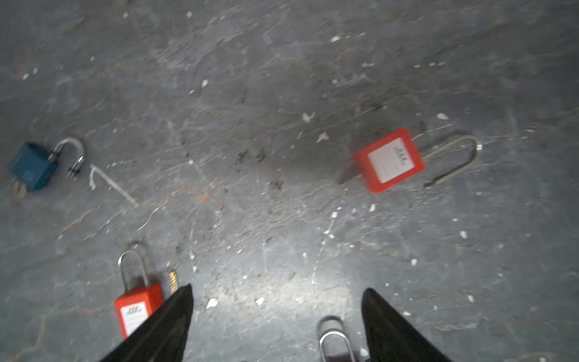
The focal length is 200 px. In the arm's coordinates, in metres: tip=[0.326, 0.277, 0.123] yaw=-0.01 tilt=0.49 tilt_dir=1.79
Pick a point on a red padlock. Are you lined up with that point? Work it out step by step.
Red padlock: pixel (139, 302)
Spot straight below the gripper: (288, 235)
Error right in the image ≈ -0.146 m
Error up in the image ≈ -0.061 m
Image right, in the arm's axes = (cos(yaw), sin(yaw)) = (cos(-0.01), sin(-0.01)) = (1.000, -0.010)
Image up, in the arm's axes = (-sin(yaw), cos(yaw)) = (0.010, 1.000)
Move = error right × image right + error up × image up = -0.146 × (1.000, -0.010) + (-0.061) × (0.010, 1.000) = (-0.147, -0.060) m
Goal = tip + move = (0.326, 0.277) + (-0.147, -0.060) = (0.179, 0.217) m
Distance to move = √((-0.147)² + (-0.060)²) = 0.159 m
Lined up (within 0.02 m)? 0.159 ≥ 0.02, so no
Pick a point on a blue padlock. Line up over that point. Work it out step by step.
Blue padlock: pixel (35, 163)
Spot straight below the gripper: (288, 235)
Error right in the image ≈ -0.272 m
Error up in the image ≈ 0.069 m
Image right, in the arm's axes = (cos(yaw), sin(yaw)) = (cos(-0.01), sin(-0.01)) = (1.000, -0.010)
Image up, in the arm's axes = (-sin(yaw), cos(yaw)) = (0.010, 1.000)
Move = error right × image right + error up × image up = -0.272 × (1.000, -0.010) + 0.069 × (0.010, 1.000) = (-0.271, 0.072) m
Goal = tip + move = (0.326, 0.277) + (-0.271, 0.072) = (0.055, 0.349) m
Distance to move = √((-0.271)² + 0.072²) = 0.280 m
Already lined up (within 0.02 m)? 0.280 ≥ 0.02, so no
